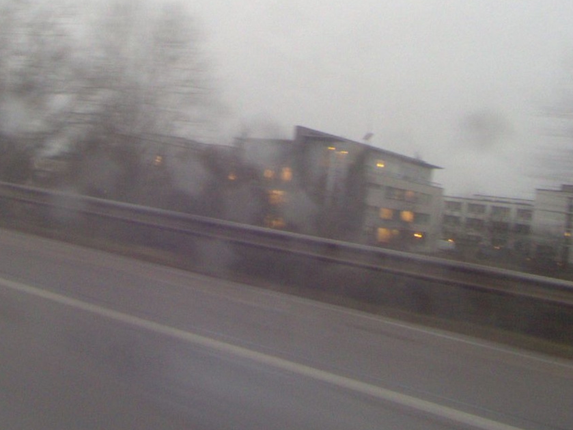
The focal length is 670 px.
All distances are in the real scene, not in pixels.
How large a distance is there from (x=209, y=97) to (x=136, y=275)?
1172 cm

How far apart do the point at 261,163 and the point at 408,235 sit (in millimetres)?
22654

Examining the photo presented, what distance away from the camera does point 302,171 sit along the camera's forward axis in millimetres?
35608

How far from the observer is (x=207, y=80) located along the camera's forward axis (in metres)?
21.1

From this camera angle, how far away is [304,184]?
38.1 metres

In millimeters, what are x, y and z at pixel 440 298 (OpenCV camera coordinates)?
(2605, 1364, 12102)

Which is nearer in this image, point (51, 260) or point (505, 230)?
point (51, 260)

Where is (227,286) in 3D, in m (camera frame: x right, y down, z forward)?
(-0.81, 0.93, 9.20)

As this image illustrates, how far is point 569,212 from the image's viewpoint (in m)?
12.1

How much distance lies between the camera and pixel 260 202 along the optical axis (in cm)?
3632

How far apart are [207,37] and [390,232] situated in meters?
9.30

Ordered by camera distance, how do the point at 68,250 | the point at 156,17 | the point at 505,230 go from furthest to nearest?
1. the point at 156,17
2. the point at 505,230
3. the point at 68,250

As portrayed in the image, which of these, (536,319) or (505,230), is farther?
(505,230)

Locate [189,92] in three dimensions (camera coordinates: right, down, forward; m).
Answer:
(-2.82, -3.40, 19.13)

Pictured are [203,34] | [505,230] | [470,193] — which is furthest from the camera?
[470,193]

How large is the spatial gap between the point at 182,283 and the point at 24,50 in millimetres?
19402

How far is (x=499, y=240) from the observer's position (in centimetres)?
1273

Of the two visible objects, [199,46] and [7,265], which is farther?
[199,46]

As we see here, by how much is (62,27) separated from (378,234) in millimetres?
18313

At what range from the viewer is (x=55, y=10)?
2617 cm

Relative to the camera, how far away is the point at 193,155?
20941 mm

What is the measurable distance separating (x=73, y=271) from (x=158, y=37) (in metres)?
12.6

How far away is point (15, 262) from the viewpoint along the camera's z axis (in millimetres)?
8404
